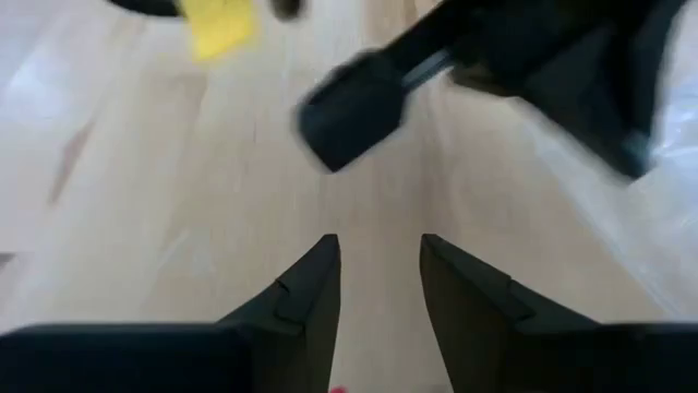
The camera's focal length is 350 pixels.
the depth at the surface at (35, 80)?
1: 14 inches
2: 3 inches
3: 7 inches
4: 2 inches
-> 3
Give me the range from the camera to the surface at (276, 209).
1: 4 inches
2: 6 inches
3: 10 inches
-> 2
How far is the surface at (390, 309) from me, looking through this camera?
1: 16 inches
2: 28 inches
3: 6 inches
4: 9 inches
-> 3
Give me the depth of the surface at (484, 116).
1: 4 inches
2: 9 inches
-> 2
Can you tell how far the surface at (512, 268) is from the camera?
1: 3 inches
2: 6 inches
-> 2
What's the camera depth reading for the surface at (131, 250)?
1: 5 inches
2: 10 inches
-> 1
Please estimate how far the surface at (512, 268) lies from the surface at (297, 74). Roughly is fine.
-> 6 inches
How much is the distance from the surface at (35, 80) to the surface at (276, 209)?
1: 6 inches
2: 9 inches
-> 1
